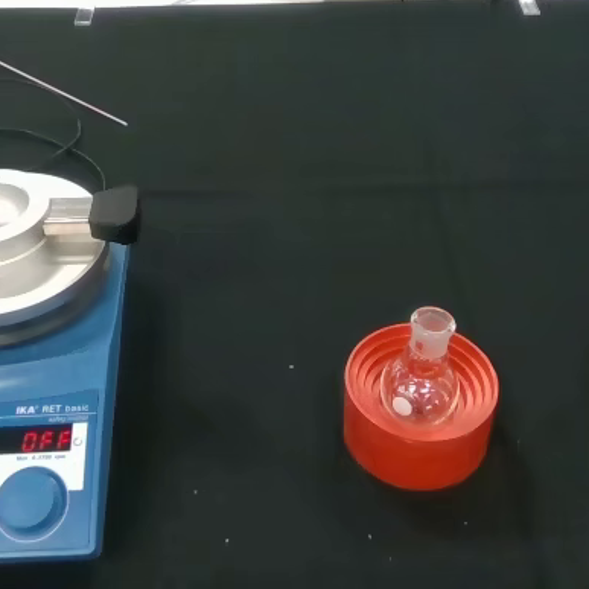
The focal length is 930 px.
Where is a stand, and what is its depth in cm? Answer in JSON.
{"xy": [417, 457], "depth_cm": 55.5}
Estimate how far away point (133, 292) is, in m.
0.706
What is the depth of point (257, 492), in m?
0.574
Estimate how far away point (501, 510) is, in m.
0.566
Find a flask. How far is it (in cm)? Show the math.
Location: (422, 379)
Edges: (420, 308), (420, 425)
Apparent span = 425 − 308 = 117 px
True span ≈ 7.2 cm
Distance = focal length × true span / apparent span = 930 × 7.2 / 117 = 57.2 cm
